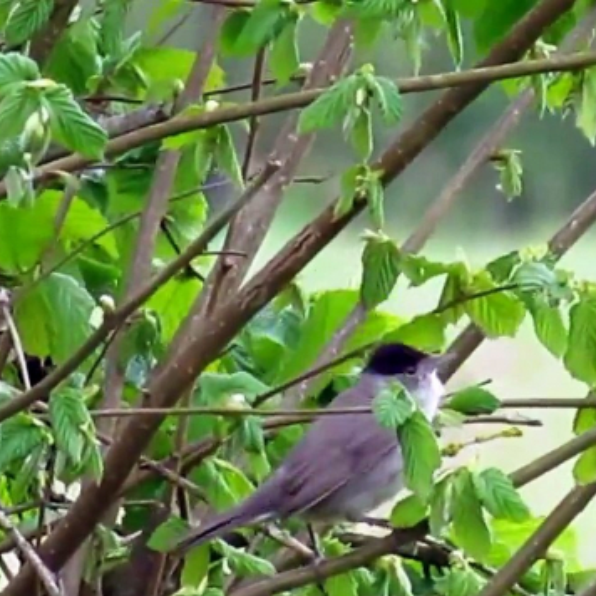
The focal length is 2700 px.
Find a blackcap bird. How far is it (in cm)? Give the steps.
Position in the image: (337, 454)
Opposite edges: (176, 551), (437, 364)
Size in the image = sqrt((437 - 176)^2 + (551 - 364)^2) = 321 px
Physical size: about 14.4 cm
Depth = focal length * physical size / size in the image = 2700 * 14.4 / 321 = 121.1 cm
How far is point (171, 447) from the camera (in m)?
1.000
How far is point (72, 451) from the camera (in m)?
0.854
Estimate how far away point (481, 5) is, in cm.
89.6
